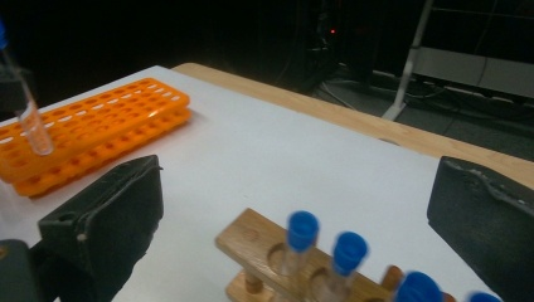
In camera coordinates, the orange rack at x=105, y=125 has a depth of 36.5 cm.
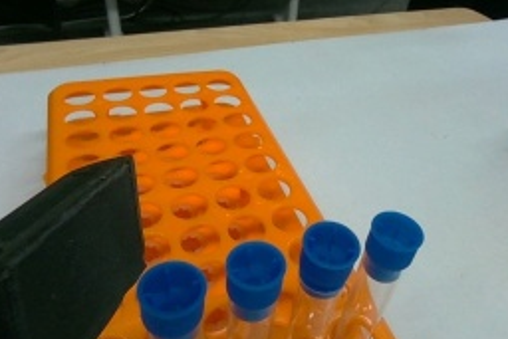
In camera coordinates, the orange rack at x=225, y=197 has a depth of 23.0 cm.
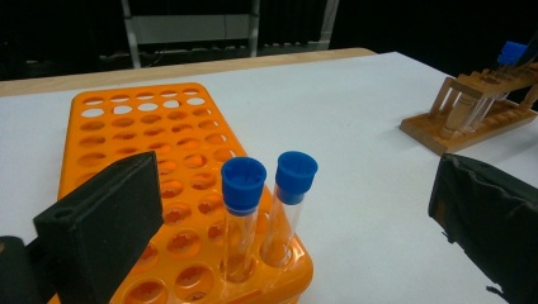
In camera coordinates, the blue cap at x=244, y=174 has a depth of 10.2 cm.
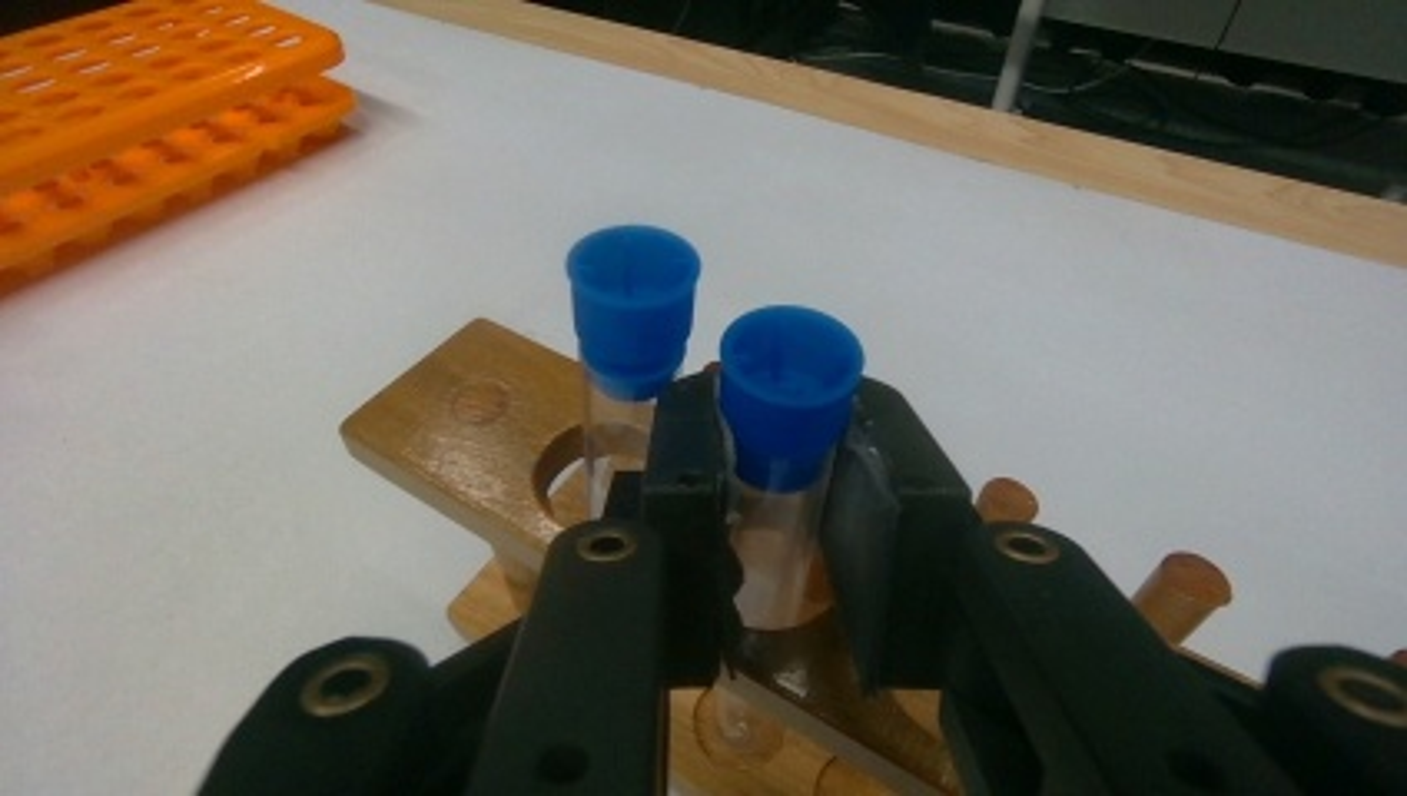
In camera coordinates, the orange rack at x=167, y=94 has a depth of 29.5 cm.
